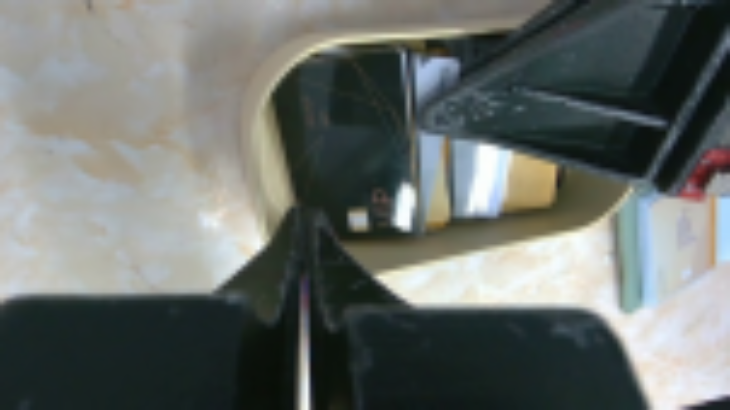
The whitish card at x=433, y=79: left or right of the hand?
right
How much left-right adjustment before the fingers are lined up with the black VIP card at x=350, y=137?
1.8 centimetres right
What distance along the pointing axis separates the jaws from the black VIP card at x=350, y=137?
4.5 centimetres
